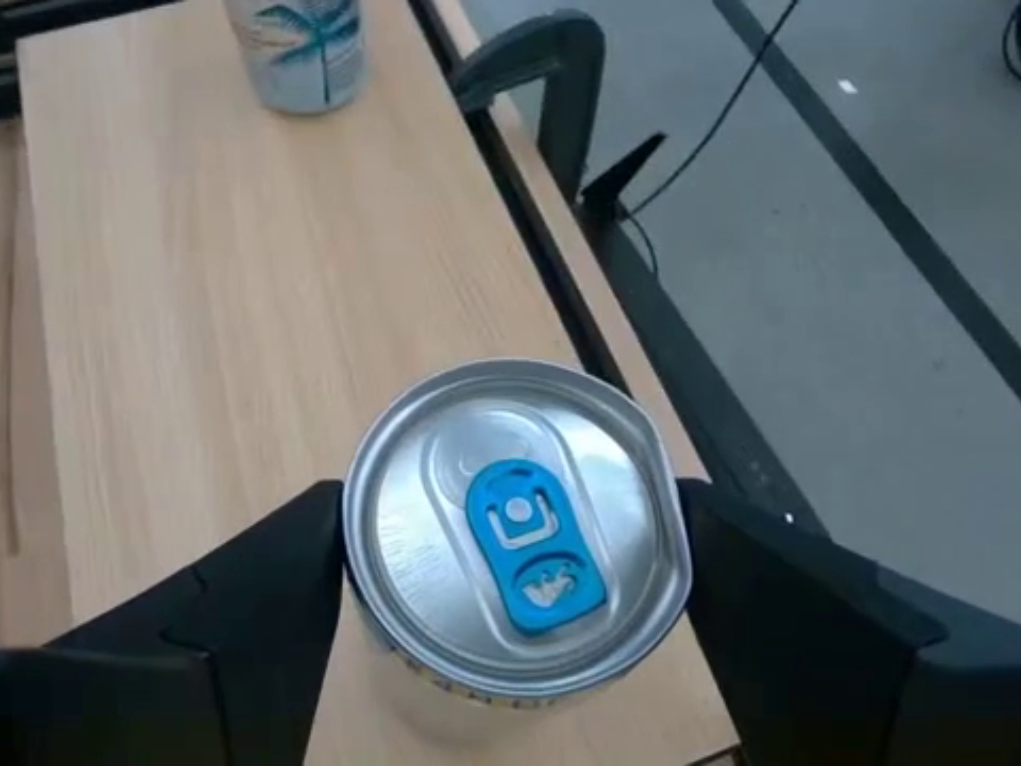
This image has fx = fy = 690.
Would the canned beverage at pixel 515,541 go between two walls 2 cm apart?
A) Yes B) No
B
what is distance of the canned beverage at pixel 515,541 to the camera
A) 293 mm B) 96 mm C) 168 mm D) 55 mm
B
